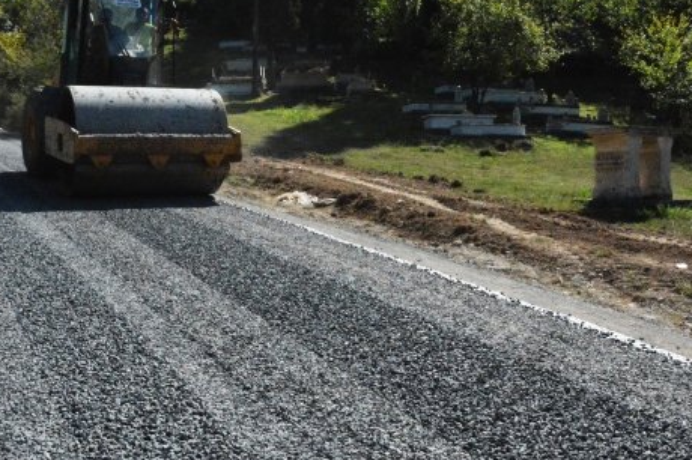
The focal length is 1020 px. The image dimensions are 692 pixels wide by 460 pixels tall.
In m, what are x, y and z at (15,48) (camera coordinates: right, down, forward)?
(-13.21, -7.24, 40.99)

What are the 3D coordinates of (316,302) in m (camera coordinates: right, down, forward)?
(-0.22, 0.54, 7.54)

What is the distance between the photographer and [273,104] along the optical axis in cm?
3483

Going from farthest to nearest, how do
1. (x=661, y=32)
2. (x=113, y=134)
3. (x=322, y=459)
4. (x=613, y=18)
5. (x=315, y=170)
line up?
1. (x=613, y=18)
2. (x=661, y=32)
3. (x=315, y=170)
4. (x=113, y=134)
5. (x=322, y=459)

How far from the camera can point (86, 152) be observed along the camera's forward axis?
40.6ft

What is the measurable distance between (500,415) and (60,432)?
2.18m

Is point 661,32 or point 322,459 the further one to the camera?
point 661,32

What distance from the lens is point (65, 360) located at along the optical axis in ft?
19.8

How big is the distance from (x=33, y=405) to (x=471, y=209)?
886cm

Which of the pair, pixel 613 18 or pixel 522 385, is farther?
pixel 613 18

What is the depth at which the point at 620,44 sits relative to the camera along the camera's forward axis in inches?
1355

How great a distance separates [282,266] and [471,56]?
22038 millimetres

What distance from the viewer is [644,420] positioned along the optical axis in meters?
5.15

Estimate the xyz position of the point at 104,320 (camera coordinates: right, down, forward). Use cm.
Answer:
(-163, 62, 689)

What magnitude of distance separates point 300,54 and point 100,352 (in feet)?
141

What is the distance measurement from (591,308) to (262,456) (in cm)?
422

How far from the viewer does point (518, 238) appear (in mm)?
10981

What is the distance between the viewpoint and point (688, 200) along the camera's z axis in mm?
14694

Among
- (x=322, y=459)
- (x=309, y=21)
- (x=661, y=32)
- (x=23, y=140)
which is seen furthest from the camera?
(x=309, y=21)

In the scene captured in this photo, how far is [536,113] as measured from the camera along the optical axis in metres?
30.3

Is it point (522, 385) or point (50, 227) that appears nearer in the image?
point (522, 385)

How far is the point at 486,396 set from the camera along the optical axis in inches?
216

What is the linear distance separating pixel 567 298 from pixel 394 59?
35.7 m
